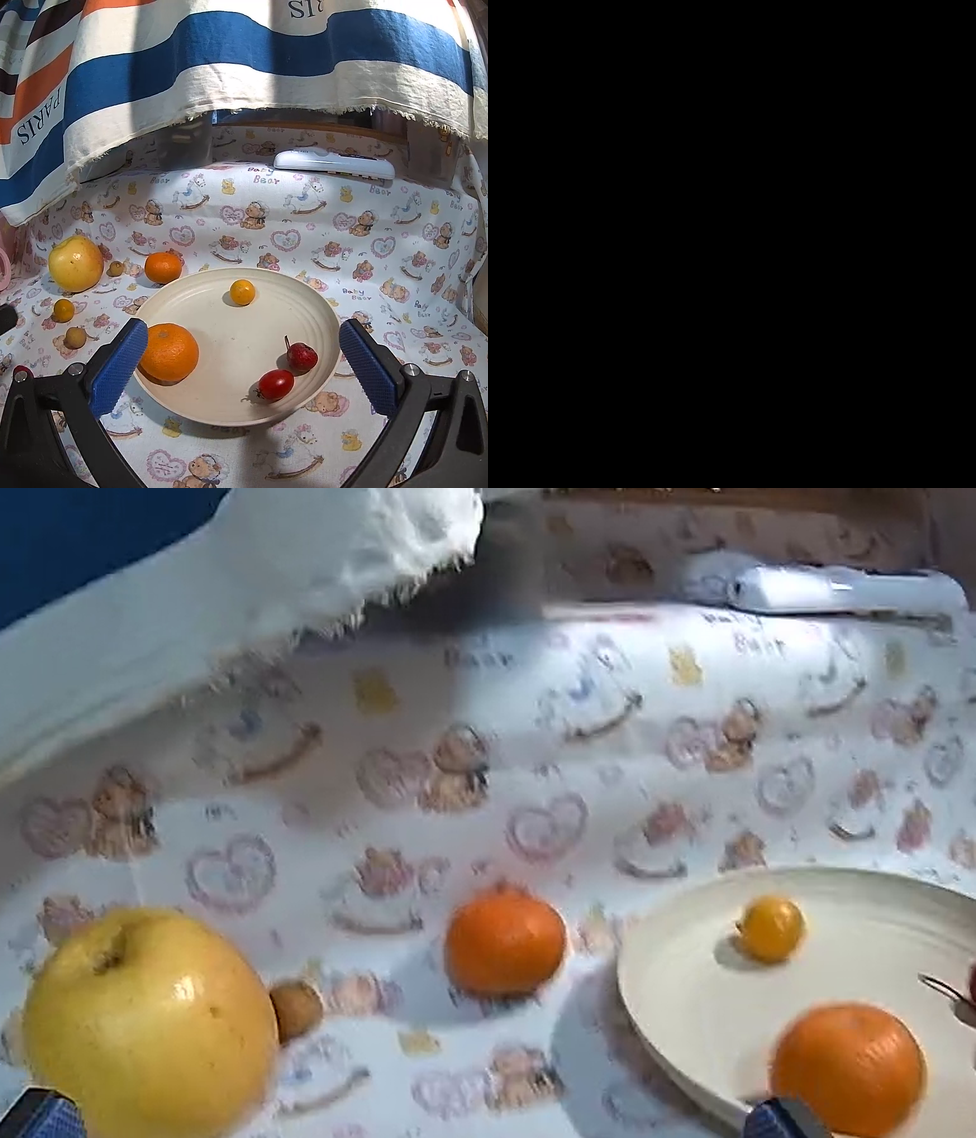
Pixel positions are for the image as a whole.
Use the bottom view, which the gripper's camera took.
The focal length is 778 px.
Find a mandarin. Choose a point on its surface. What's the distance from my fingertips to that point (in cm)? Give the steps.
Where the fingertips would meet: pixel (405, 1074), depth ≈ 13.1 cm
Mandarin: pixel (504, 939), depth ≈ 30.0 cm
Forward = object depth − fingertip depth = 30.0 − 13.1 = 16.9 cm
Right of the fingertips ≈ 3.8 cm
Down from the fingertips ≈ -0.8 cm
Straight-line distance = √(forward² + right² + down²) = √(16.9² + 3.8² + (-0.8)²) = 17.3 cm
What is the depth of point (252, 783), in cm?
28.6
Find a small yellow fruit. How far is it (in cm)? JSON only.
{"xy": [770, 927], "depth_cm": 30.2}
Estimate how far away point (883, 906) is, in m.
0.32
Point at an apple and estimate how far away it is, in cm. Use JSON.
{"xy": [149, 1028], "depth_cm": 21.8}
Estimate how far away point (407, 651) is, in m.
0.29
